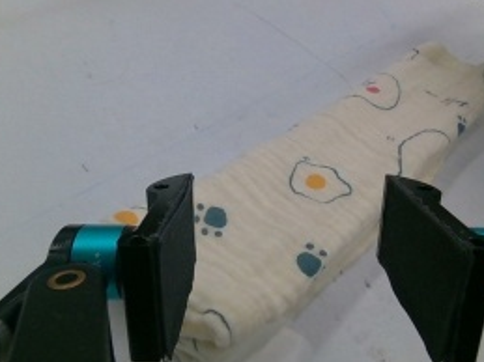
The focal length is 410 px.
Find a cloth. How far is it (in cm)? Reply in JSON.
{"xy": [288, 206], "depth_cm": 18.0}
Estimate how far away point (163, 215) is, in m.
0.08
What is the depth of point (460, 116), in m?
0.25
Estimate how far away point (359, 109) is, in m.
0.24
